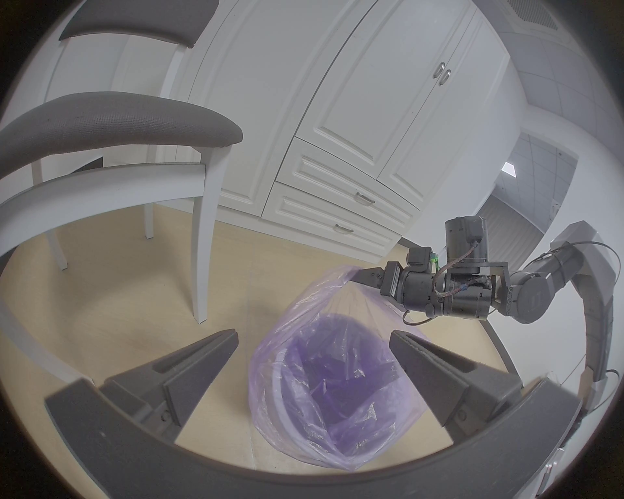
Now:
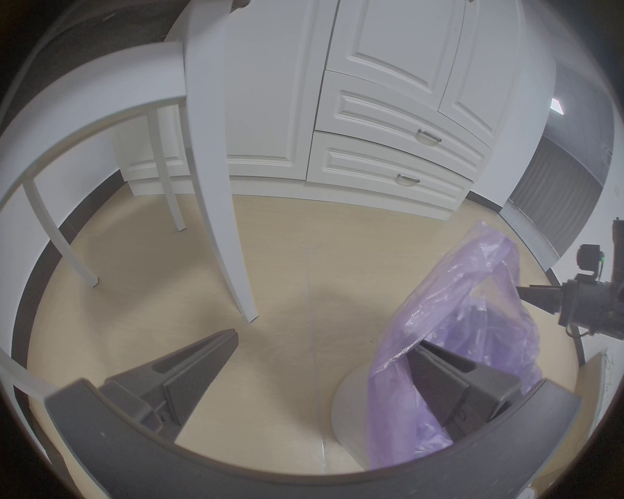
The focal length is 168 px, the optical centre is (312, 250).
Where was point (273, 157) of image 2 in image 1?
[238, 193]
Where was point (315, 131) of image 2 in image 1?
[275, 181]
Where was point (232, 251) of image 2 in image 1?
[204, 269]
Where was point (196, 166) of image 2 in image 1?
[199, 226]
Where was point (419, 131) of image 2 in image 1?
[357, 193]
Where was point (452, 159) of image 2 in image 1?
[383, 217]
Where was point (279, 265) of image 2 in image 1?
[227, 283]
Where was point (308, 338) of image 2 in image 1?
[243, 340]
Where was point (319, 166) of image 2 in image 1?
[273, 208]
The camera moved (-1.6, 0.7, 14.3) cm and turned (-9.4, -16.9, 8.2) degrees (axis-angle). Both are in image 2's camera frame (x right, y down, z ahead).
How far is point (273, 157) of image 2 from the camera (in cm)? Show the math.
Same point in image 1: (238, 193)
Lens distortion: too large to triangulate
Depth ≈ 50.8 cm
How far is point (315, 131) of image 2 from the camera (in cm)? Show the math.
Same point in image 1: (275, 181)
Lens distortion: too large to triangulate
Depth ≈ 45.2 cm
